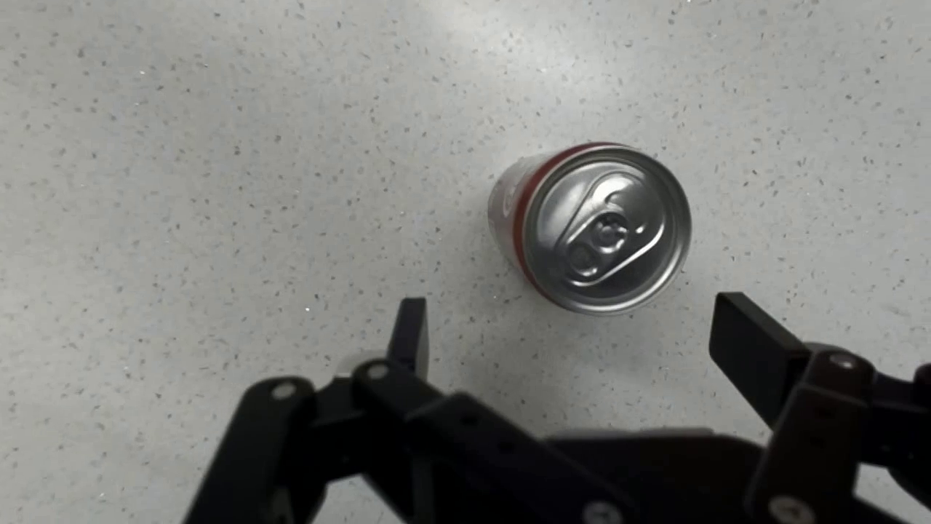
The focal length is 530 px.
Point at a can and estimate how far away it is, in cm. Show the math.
Pixel: (590, 215)
Endpoints: (573, 147), (611, 314)
Size in pixels = √((611 − 573)² + (314 − 147)²) = 171 px
Actual size ≈ 5.5 cm
Distance from the camera = focal length × actual size / size in pixels = 530 × 5.5 / 171 = 17.0 cm
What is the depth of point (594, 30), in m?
0.27
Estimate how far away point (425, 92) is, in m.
0.26
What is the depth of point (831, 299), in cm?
29.6
